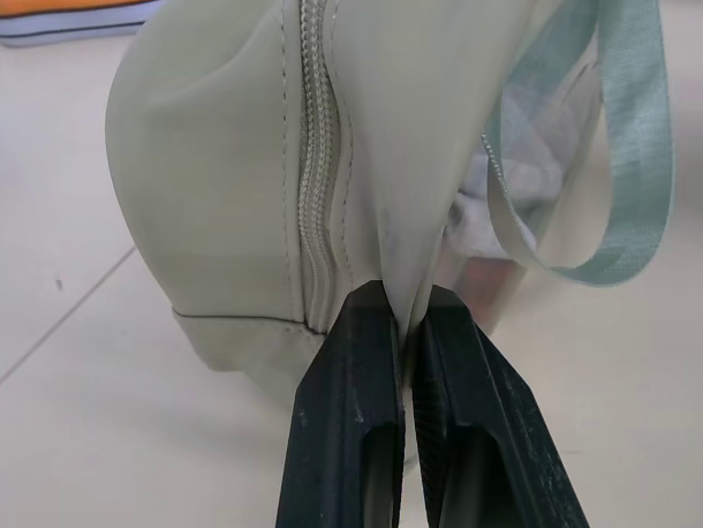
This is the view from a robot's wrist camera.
pixel 264,257 depth from viewpoint (cm) = 11.5
lens-to-zipper at pixel 319,158 distance (cm) = 9.7
Distance (pixel 180,152, the zipper at pixel 319,158) (cm) = 3.5
pixel 251,111 distance to camera (cm) = 9.7
pixel 180,152 camera range (cm) = 10.7
pixel 231,152 z-depth (cm) = 10.4
